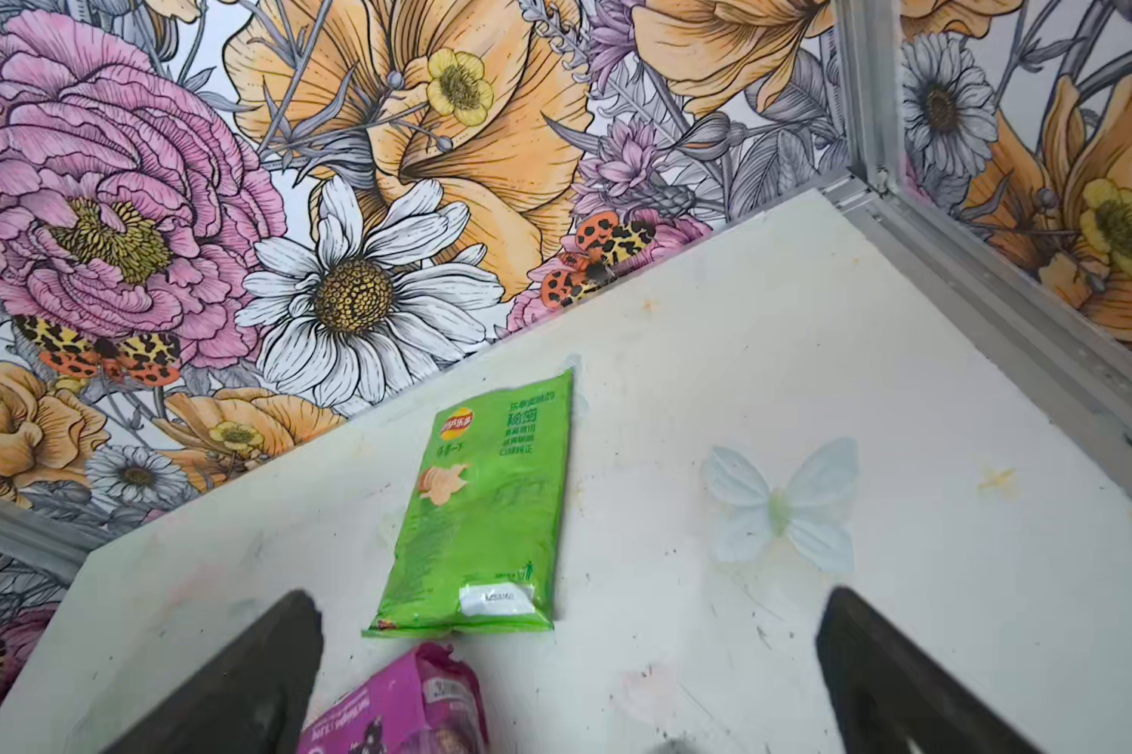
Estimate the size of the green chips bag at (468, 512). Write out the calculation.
Physical size ≈ 21.3 cm
Edge pixels: (457, 632), (480, 395)
Size in the image = √((480 − 457)² + (632 − 395)²) = 238 px
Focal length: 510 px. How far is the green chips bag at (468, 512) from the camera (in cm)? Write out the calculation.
Depth = focal length × physical size / size in the image = 510 × 21.3 / 238 = 45.6 cm
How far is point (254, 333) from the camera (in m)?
0.594
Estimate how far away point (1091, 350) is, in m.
0.352
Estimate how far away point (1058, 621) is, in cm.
25.4
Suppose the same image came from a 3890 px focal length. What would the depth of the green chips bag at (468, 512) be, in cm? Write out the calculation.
Depth = focal length × physical size / size in the image = 3890 × 21.3 / 238 = 348.1 cm
